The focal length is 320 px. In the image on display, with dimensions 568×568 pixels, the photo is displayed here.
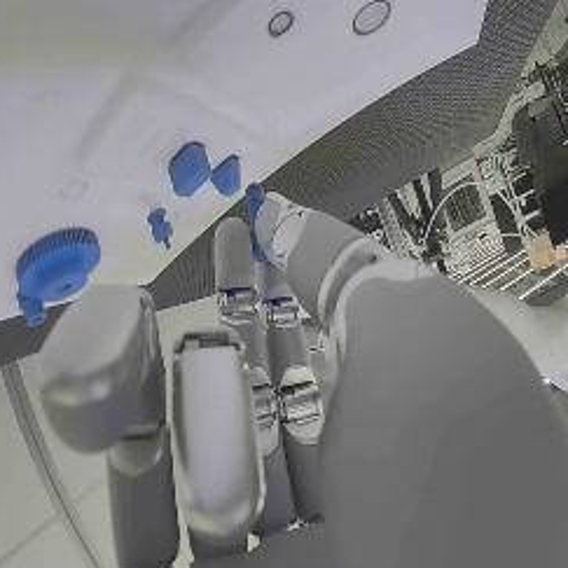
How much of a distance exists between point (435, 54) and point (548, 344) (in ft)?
1.046

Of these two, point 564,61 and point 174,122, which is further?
point 564,61

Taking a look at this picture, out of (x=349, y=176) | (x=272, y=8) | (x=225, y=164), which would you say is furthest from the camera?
(x=349, y=176)

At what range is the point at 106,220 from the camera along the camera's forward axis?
0.668ft

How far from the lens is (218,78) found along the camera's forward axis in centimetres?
14.5

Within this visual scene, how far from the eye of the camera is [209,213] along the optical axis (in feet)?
0.968

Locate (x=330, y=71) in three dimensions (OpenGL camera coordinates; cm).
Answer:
(2.4, 10.4, -17.6)

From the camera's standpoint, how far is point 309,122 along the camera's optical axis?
0.744 ft

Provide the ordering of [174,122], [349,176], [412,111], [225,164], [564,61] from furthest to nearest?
1. [564,61]
2. [349,176]
3. [412,111]
4. [225,164]
5. [174,122]

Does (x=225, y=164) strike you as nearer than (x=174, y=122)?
No

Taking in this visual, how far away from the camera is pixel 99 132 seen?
0.136 metres

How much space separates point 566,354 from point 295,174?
401 millimetres

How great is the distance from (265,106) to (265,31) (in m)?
0.054

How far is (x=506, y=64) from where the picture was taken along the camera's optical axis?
24.2 cm

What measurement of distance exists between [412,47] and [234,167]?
0.135 meters

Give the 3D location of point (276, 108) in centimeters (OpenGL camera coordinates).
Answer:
(-0.7, 8.8, -19.1)

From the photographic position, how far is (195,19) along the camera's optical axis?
4.35 inches

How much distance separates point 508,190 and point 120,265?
3270mm

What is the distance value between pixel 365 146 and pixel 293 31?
20.8 centimetres

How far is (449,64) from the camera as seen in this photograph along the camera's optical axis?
220mm

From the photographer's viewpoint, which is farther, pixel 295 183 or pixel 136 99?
pixel 295 183

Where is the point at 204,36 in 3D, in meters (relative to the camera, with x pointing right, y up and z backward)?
(-0.036, 0.083, -0.119)

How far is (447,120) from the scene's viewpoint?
13.40 inches
